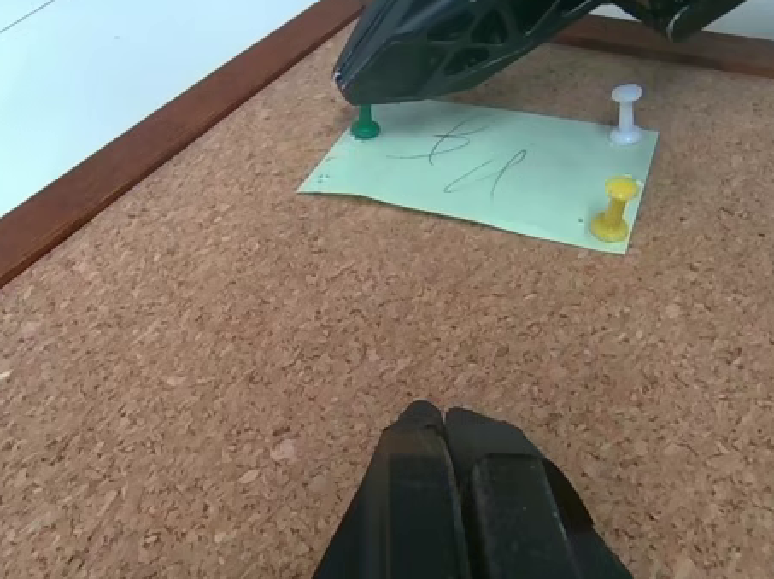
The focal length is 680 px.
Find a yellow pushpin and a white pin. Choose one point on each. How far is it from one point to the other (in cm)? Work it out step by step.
Yellow pushpin: pixel (609, 226), depth ≈ 13.7 cm
White pin: pixel (627, 132), depth ≈ 15.9 cm
Gap across the image ≈ 3.0 cm
Depth gap = 15.9 - 13.7 = 2.2 cm
Total distance = √(gap across the image² + depth gap²) = √(3.0² + 2.2²) = 3.7 cm
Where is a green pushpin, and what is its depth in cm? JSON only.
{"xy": [364, 127], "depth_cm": 16.7}
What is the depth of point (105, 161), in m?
0.17
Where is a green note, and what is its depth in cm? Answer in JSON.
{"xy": [520, 173], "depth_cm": 15.3}
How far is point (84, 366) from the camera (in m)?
0.12
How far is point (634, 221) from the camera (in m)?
0.14
